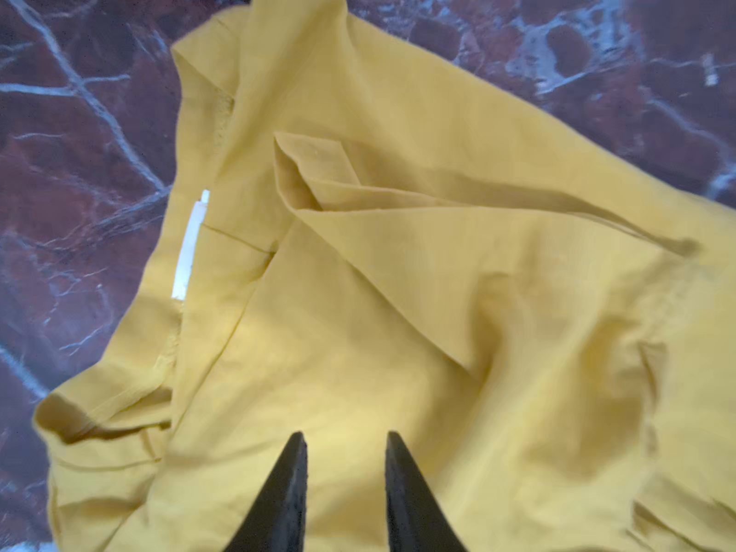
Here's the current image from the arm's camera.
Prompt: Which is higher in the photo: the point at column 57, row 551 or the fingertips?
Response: the fingertips

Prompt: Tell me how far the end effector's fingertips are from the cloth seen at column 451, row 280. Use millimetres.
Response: 71mm

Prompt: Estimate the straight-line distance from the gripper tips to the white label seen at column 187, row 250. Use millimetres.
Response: 96mm

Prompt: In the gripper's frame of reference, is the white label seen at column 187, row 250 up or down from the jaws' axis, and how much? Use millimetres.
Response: up: 38mm

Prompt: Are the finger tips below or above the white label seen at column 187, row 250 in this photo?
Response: below

